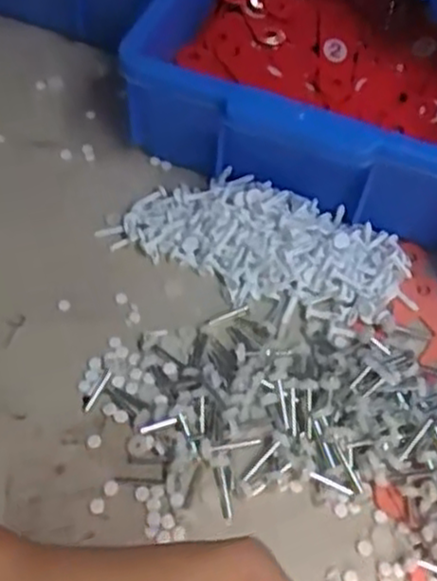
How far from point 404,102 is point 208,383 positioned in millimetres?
251

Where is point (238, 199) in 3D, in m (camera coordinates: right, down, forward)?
(0.013, -0.059, 0.476)

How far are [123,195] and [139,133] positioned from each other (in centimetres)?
4.2

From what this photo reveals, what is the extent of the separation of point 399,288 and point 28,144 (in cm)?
26.8

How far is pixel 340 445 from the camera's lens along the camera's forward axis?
16.42 inches

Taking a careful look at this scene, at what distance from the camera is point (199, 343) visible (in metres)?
0.453

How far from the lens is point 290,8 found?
1.749 feet

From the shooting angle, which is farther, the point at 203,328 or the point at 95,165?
the point at 95,165

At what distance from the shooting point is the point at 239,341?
17.75 inches

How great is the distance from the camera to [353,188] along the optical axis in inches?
18.31

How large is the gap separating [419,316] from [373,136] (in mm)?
120

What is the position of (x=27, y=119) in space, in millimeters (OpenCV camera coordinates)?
(-134, -121, 523)

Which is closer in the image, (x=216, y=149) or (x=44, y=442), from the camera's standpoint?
(x=44, y=442)

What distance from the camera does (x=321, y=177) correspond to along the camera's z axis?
469 mm

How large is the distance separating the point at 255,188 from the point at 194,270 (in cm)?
6.6

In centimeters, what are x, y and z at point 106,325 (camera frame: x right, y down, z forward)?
(-6.8, 2.1, 45.6)

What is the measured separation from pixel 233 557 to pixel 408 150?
0.788 feet

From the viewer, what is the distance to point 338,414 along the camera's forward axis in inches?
16.56

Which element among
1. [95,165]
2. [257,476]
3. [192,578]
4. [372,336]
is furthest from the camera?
[95,165]

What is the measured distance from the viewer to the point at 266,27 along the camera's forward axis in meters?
0.519

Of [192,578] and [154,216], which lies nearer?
[192,578]

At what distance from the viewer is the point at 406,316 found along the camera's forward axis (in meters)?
0.463

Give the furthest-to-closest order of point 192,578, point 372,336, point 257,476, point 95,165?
1. point 95,165
2. point 372,336
3. point 257,476
4. point 192,578
